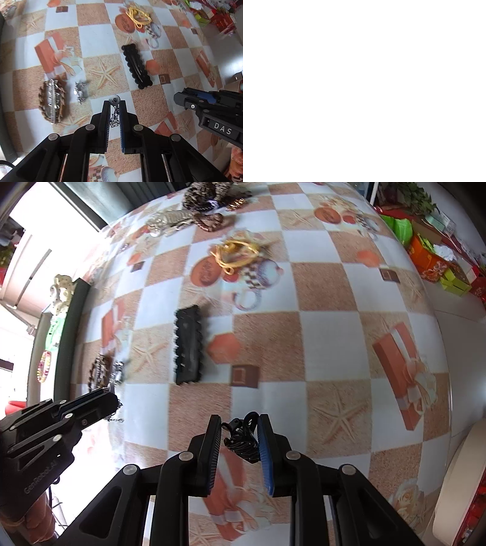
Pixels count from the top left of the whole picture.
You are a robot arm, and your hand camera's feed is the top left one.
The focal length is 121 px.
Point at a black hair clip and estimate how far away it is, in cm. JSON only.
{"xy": [137, 66], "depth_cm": 19.9}
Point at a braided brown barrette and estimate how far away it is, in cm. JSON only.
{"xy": [53, 101], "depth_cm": 15.4}
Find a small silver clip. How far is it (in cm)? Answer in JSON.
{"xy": [80, 92], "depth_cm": 16.9}
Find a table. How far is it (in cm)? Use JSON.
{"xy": [94, 14], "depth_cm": 22.1}
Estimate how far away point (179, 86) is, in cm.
21.8
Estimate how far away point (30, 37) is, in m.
0.17
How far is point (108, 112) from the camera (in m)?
0.10
